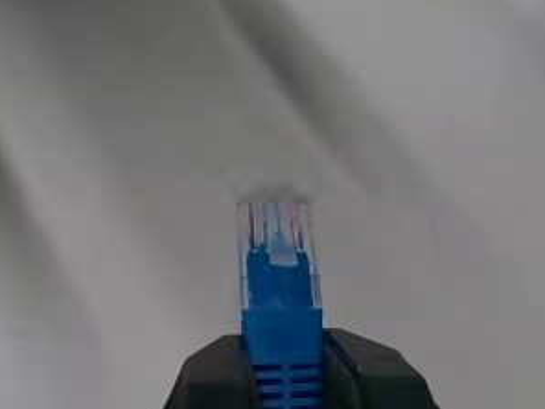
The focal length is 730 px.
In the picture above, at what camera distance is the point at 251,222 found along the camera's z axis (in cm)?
12.2

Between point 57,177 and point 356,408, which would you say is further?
point 57,177

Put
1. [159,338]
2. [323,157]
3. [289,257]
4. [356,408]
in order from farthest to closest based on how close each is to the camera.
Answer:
[323,157] → [159,338] → [289,257] → [356,408]

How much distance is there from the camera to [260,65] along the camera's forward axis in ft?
0.67

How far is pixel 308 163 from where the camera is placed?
18.6 cm

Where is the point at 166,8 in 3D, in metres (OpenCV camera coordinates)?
(-0.030, -0.055, 0.209)

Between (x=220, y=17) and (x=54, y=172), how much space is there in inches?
2.83

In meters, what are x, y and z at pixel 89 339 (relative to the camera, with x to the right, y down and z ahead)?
(-0.038, 0.028, 0.145)

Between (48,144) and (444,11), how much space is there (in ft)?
0.42

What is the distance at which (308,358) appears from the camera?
9.1 centimetres

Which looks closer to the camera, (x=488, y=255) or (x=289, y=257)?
(x=289, y=257)

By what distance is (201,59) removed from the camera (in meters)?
0.20

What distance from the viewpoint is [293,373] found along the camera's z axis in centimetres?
9.0

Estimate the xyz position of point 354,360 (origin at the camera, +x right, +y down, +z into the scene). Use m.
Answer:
(0.009, 0.017, 0.081)

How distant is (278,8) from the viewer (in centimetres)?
22.0

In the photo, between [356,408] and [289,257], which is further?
[289,257]

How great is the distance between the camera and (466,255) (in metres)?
0.18

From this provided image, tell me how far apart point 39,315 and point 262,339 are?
0.234ft

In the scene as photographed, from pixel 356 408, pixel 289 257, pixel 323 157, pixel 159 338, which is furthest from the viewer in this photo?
pixel 323 157

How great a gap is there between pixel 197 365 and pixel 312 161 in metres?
0.11

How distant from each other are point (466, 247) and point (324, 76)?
62mm

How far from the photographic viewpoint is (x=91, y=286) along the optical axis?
0.15 meters
